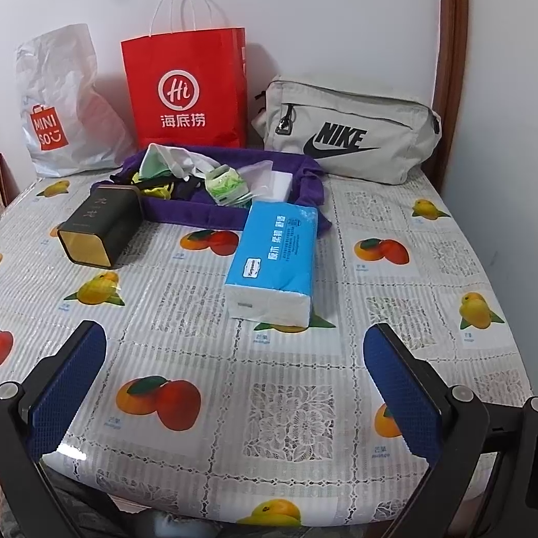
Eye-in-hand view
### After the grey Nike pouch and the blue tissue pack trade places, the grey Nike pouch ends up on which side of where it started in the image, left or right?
Left

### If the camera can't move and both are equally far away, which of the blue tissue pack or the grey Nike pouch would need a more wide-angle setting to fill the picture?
The grey Nike pouch

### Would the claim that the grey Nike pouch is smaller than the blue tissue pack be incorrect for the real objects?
Yes

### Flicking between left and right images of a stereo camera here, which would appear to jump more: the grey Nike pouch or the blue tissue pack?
The blue tissue pack

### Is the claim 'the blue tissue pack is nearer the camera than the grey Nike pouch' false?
No

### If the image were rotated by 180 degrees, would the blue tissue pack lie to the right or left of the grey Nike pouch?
Right

